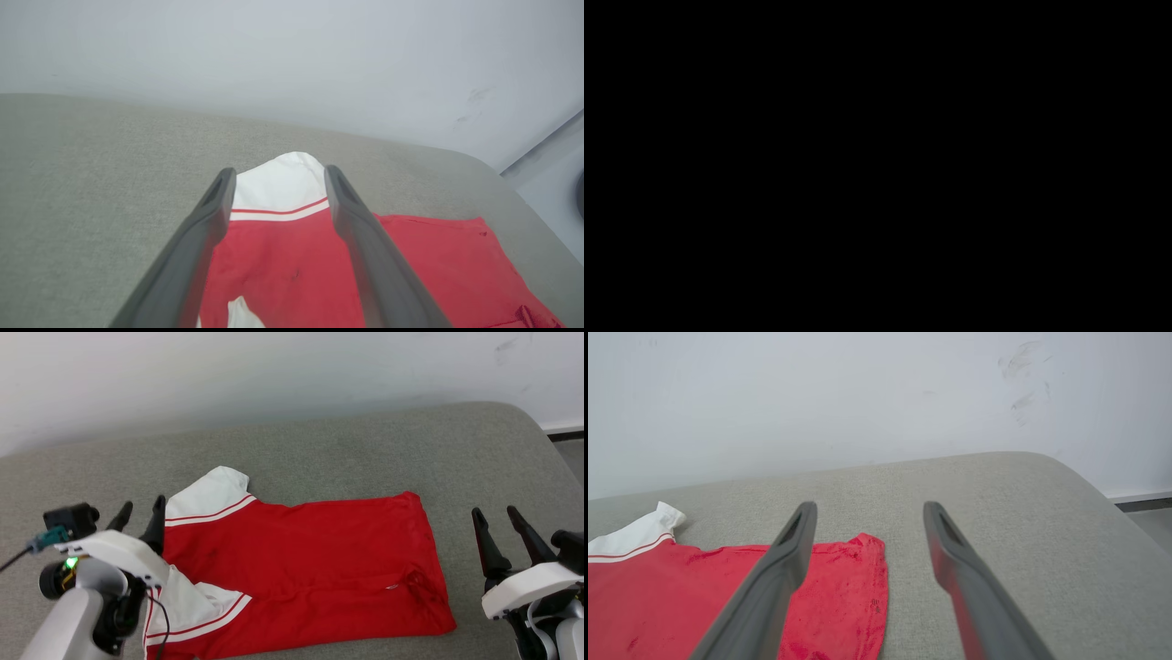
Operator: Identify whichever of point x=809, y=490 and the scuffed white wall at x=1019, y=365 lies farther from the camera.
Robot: scuffed white wall at x=1019, y=365
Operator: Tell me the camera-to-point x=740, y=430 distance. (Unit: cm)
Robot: 61.8
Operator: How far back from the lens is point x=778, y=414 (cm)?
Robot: 60.1
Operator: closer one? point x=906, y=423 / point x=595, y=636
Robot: point x=595, y=636
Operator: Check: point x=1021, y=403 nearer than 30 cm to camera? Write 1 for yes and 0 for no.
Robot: 0
